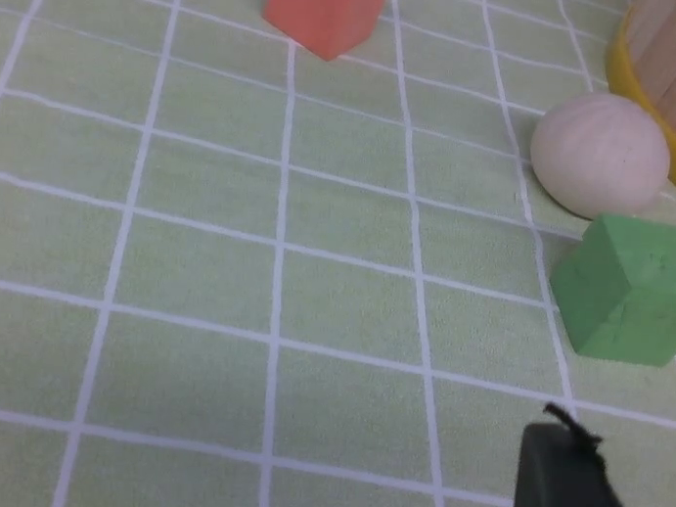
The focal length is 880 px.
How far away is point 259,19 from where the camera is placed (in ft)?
1.187

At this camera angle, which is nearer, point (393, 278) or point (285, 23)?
point (393, 278)

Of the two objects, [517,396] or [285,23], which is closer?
[517,396]

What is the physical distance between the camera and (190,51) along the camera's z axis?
332 millimetres

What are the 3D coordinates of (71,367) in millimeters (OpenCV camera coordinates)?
(-69, 30, 227)

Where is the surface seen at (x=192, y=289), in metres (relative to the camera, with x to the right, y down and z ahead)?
(-0.043, 0.011, 0.258)

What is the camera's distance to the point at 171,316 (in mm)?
249

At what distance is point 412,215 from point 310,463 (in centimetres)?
11.2

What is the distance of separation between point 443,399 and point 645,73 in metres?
0.216

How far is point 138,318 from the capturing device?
245 millimetres

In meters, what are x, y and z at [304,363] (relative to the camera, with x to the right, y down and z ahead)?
(-0.010, 0.032, 0.254)

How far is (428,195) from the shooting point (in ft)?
1.069

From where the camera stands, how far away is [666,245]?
11.55 inches

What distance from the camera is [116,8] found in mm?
334

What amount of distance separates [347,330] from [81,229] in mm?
85

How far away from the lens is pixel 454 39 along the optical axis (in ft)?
1.331

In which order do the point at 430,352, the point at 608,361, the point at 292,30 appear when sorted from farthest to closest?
the point at 292,30
the point at 608,361
the point at 430,352

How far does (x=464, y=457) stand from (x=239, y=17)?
0.660 ft

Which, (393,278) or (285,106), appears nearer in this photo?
(393,278)

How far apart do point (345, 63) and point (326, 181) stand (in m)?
0.075

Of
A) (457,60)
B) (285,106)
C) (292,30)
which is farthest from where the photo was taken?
(457,60)

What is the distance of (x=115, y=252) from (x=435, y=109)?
0.161 m

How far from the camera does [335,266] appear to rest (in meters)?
0.285
